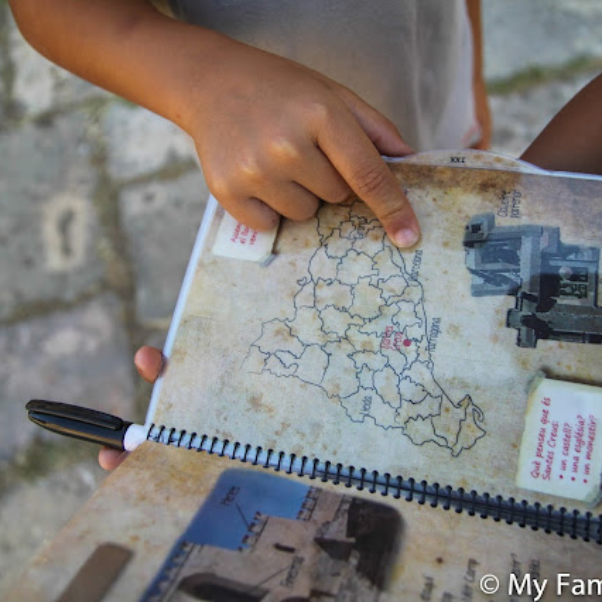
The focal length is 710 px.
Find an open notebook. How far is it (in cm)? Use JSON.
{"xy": [404, 385], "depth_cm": 30.7}
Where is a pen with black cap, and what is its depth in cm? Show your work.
Pixel: (86, 424)
Opposite edges: (27, 409), (144, 440)
Span in pixels = sqrt((144 - 27)^2 + (440 - 409)^2) = 121 px
True span ≈ 5.3 cm
Depth = focal length * true span / span in pixels = 710 * 5.3 / 121 = 31.1 cm
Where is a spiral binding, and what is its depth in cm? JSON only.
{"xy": [413, 488], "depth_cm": 29.2}
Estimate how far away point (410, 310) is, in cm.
31.8
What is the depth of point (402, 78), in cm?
42.2
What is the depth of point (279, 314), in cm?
32.4
